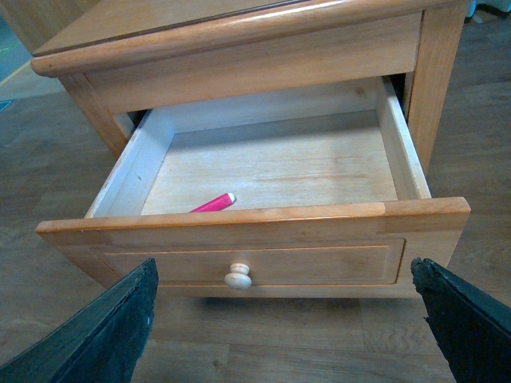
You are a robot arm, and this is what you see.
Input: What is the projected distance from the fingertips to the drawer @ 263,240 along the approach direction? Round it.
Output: Roughly 14 cm.
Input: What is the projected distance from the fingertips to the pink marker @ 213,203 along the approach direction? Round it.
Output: Roughly 27 cm.
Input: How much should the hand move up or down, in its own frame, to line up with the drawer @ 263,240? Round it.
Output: 10 cm down.
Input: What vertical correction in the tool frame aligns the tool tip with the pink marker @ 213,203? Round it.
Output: 14 cm down.
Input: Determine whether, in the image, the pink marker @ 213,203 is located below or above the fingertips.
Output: Above.
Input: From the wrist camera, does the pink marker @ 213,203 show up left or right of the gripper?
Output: Left.
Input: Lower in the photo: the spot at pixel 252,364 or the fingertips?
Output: The spot at pixel 252,364.
